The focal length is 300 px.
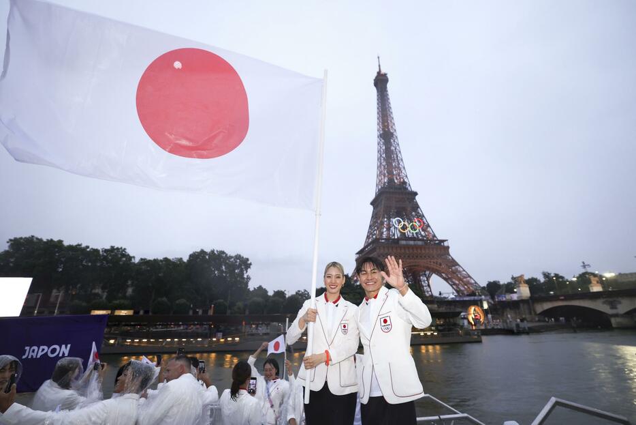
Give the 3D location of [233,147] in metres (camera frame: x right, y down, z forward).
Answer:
(-1.18, -0.90, 4.21)

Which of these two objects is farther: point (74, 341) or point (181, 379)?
point (74, 341)

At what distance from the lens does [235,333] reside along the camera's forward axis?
35344mm

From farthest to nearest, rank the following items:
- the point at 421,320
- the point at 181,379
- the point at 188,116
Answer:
the point at 188,116
the point at 181,379
the point at 421,320

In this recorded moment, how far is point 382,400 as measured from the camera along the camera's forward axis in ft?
9.33

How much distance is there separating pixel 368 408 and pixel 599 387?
1508 centimetres

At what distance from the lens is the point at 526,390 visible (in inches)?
475

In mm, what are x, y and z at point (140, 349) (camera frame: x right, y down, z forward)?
(-15822, 12208, 26984)

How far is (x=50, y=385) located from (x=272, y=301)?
1723 inches

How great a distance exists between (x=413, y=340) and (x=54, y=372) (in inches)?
1301

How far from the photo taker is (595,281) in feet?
182

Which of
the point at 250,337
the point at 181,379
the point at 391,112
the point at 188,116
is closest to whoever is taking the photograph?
the point at 181,379

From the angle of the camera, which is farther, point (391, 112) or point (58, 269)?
point (391, 112)

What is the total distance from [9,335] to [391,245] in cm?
4539

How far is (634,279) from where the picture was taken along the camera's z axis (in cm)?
6212

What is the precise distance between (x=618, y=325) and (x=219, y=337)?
58909 millimetres

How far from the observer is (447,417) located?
168 inches

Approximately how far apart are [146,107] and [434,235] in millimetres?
53392

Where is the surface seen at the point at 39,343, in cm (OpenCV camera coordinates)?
(-382, 179, 414)

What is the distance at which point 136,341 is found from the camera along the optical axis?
29312 millimetres

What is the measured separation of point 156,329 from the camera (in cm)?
3631

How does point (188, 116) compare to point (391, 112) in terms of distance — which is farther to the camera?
point (391, 112)

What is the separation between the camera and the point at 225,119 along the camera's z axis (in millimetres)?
4289
